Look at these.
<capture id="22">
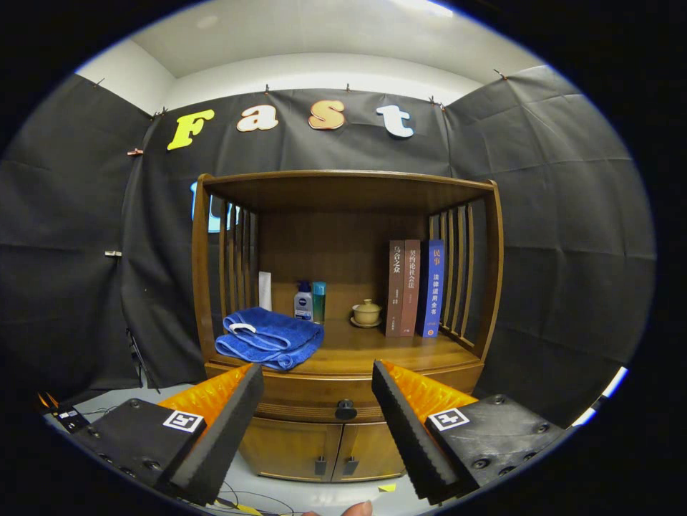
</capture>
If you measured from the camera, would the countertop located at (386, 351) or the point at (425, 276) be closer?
That's the countertop located at (386, 351).

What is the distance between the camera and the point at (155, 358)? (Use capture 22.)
89.0 centimeters, roughly.

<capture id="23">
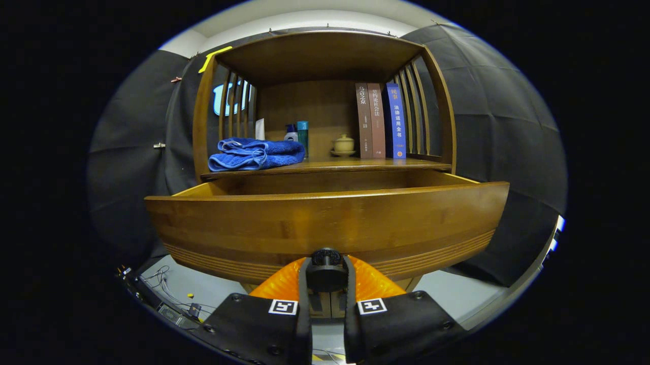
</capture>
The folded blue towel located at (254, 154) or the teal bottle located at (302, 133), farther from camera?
The teal bottle, it's more distant.

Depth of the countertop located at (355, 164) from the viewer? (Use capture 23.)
It's about 29.2 centimeters away.

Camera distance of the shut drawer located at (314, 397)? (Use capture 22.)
34.7 centimeters.

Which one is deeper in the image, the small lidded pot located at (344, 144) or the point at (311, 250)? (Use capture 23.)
the small lidded pot located at (344, 144)

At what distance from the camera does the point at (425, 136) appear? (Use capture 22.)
It's 117.7 centimeters away.

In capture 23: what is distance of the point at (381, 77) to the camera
I'd estimate 48.8 centimeters.

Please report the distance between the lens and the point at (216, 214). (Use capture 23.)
About 14.1 centimeters.

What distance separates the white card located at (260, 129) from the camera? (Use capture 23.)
Looks like 49.7 centimeters.

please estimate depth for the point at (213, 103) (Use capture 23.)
Roughly 74.4 centimeters.

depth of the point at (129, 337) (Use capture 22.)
Somewhere near 82.7 centimeters.

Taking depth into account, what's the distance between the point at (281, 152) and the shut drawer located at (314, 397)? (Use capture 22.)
It's about 119.4 centimeters.

